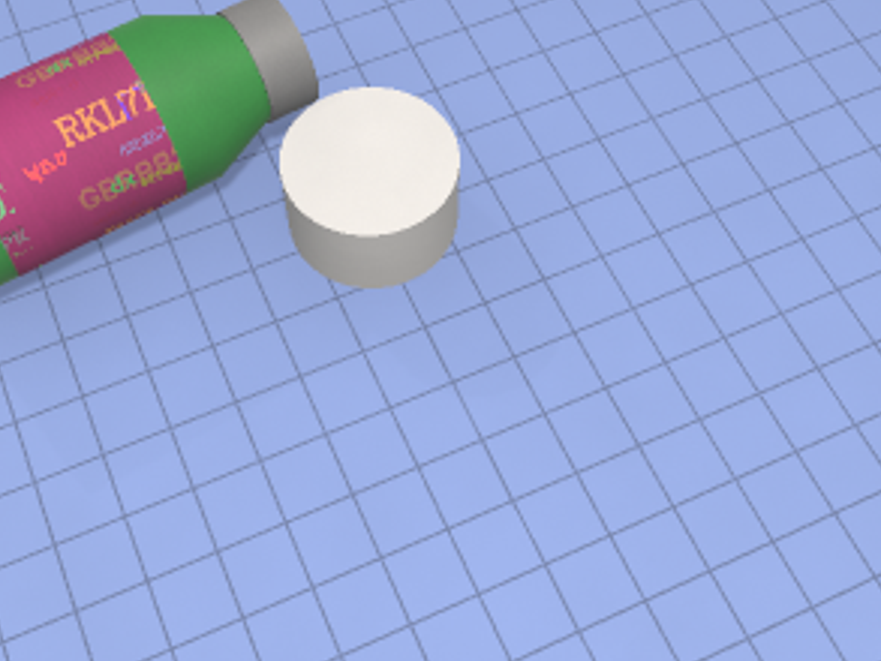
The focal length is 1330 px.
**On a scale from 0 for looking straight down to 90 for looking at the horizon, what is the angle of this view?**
28°

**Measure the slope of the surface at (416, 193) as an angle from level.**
0°

